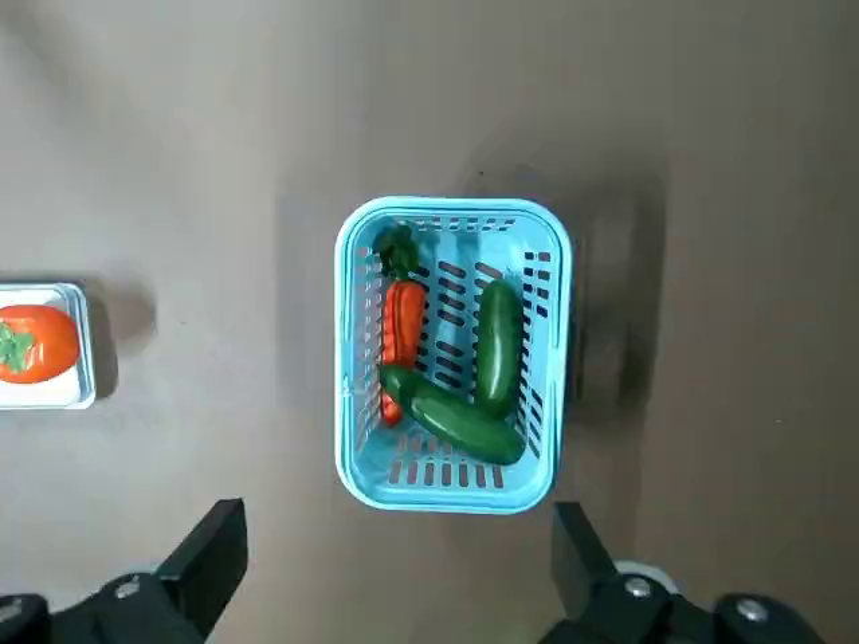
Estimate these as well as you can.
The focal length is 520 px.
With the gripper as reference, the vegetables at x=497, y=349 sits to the right.
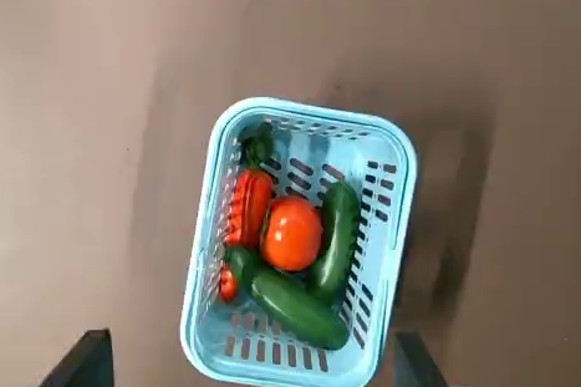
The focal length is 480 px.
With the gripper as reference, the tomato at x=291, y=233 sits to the right.
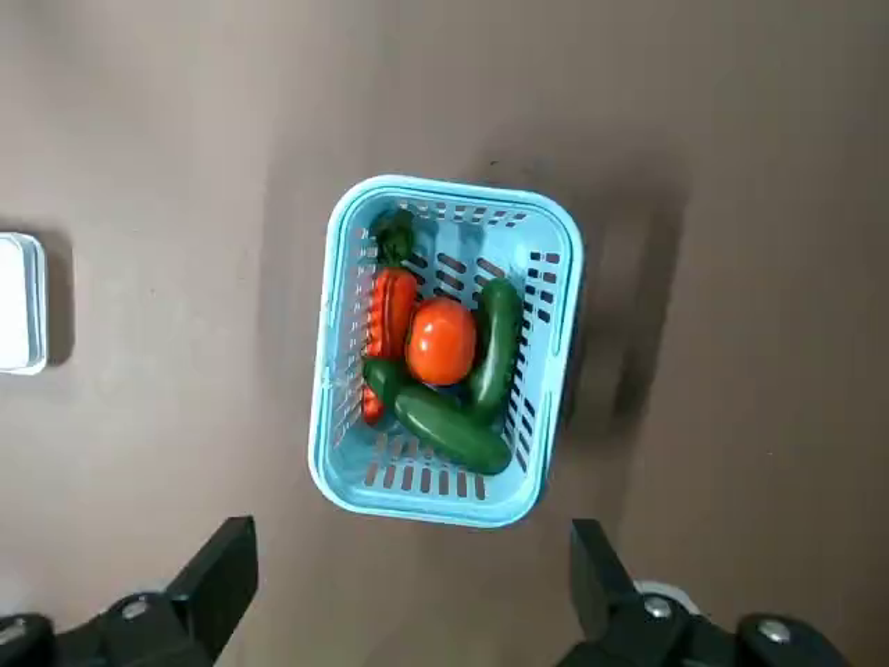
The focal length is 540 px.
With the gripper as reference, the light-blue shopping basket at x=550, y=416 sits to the right.
